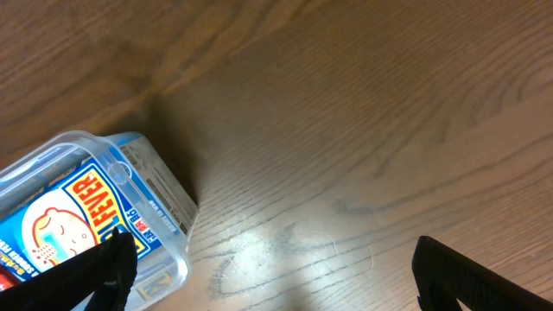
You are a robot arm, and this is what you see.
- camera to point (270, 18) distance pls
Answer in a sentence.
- The camera is 10.1 inches from point (270, 18).
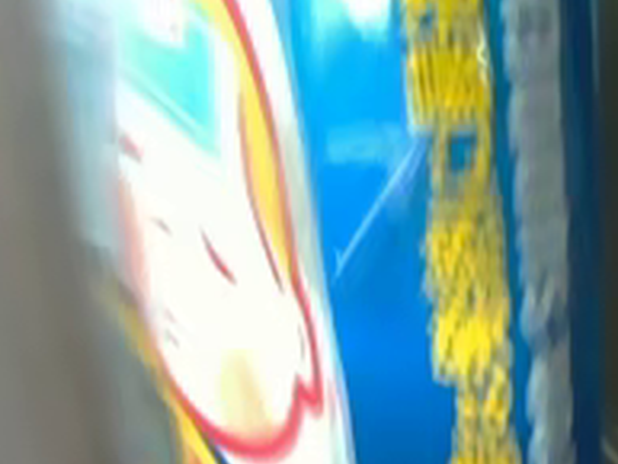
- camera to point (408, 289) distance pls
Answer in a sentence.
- The camera is 3.2 inches from point (408, 289).
